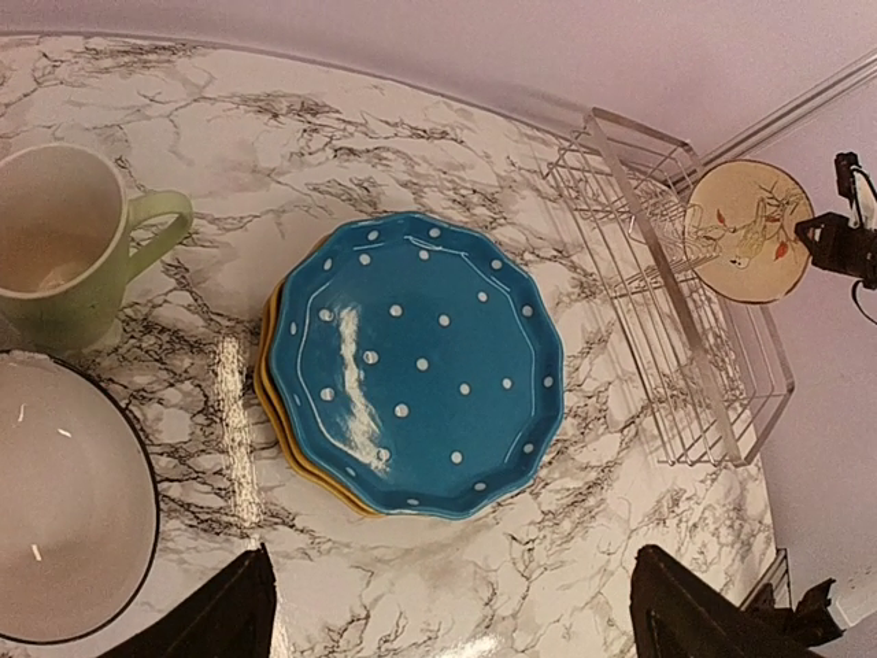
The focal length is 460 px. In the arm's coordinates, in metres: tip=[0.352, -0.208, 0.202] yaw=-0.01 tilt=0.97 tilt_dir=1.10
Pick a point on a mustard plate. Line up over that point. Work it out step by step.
Mustard plate: pixel (265, 398)
Going straight down, the gripper lands at: (272, 538)
Gap right in the image ≈ -0.015 m
Gap up in the image ≈ 0.080 m
Image right, in the arm's axes = (cos(yaw), sin(yaw)) = (cos(-0.01), sin(-0.01)) = (1.000, -0.010)
Image up, in the arm's axes = (-sin(yaw), cos(yaw)) = (0.010, 1.000)
Move = gap right × image right + gap up × image up = -0.015 × (1.000, -0.010) + 0.080 × (0.010, 1.000) = (-0.014, 0.080) m
New position = tip + move = (0.352, -0.208) + (-0.014, 0.080) = (0.338, -0.128) m
Distance to move = √((-0.014)² + 0.080²) = 0.081 m
Lined up before moving (within 0.02 m)? 0.081 ≥ 0.02, so no
